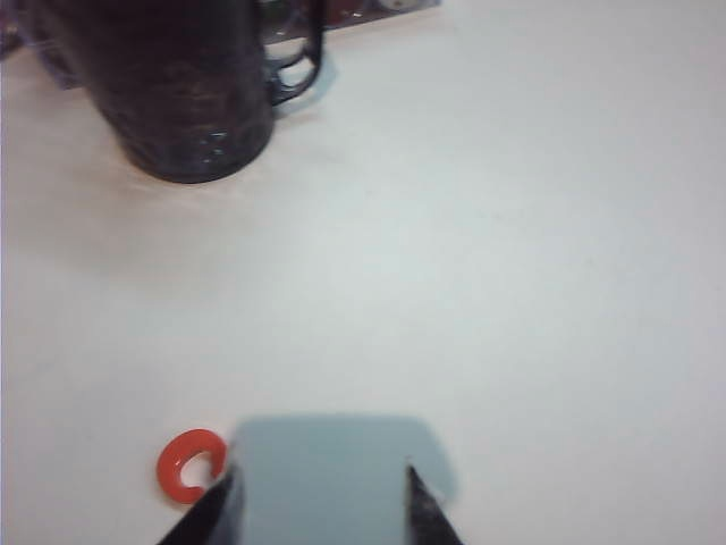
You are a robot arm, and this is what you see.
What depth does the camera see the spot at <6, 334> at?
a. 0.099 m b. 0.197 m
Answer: b. 0.197 m
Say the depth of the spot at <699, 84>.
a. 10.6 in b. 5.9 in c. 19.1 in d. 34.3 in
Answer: a. 10.6 in
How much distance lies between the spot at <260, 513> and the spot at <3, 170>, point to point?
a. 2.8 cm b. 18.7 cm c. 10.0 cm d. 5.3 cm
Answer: b. 18.7 cm
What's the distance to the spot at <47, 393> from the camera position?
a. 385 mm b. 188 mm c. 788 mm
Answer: b. 188 mm
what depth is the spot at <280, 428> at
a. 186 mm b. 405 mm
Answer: a. 186 mm
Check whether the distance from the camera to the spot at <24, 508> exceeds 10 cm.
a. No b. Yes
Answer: b. Yes
